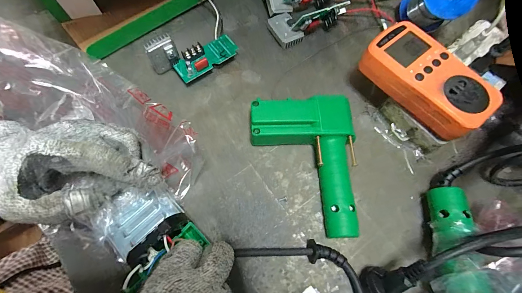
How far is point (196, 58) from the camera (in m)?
0.28
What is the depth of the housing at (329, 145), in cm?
27.0
